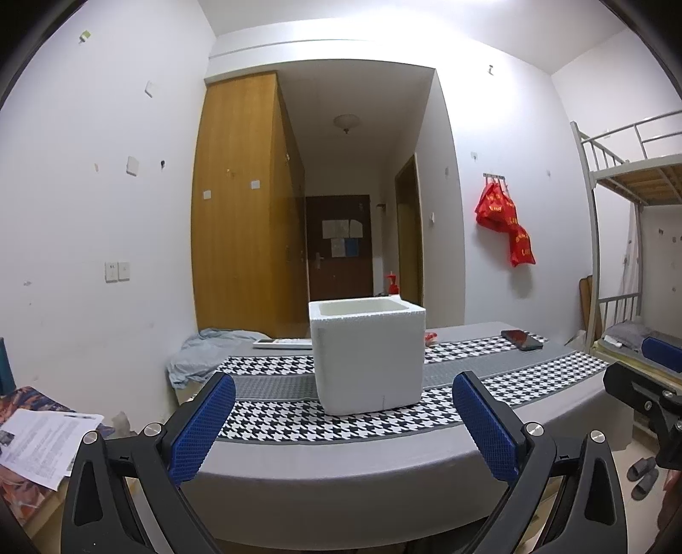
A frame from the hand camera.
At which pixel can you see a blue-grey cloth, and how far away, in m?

(200, 354), 1.32 m

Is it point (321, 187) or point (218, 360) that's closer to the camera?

point (218, 360)

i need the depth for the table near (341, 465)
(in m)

0.27

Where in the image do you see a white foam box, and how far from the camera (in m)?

(368, 356), 0.38 m

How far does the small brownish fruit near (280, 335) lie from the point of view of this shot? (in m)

Not found.

